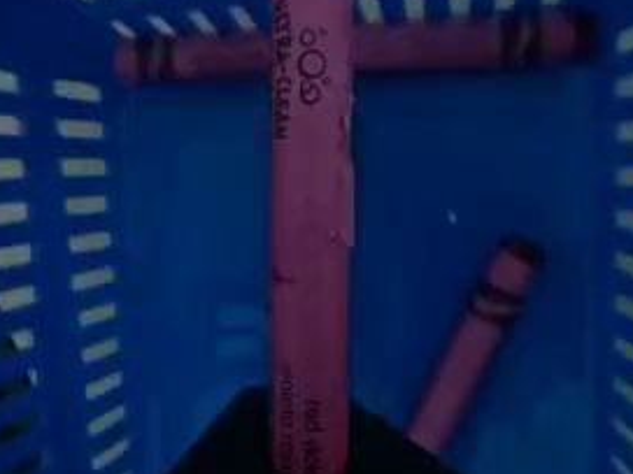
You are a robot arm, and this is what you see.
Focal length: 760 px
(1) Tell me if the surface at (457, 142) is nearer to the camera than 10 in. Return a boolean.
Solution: true
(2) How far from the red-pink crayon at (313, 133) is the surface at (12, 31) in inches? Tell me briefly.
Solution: Around 2.6 in, point to point.
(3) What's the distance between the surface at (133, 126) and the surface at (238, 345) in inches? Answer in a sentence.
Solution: It's about 1.9 in.
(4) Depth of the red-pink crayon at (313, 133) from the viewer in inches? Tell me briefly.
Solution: 2.9 in.
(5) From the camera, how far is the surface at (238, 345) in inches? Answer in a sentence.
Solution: That's 5.9 in.
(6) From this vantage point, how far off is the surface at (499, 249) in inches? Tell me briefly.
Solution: Roughly 5.4 in.
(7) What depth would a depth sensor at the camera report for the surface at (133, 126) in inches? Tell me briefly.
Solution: 5.8 in, roughly.
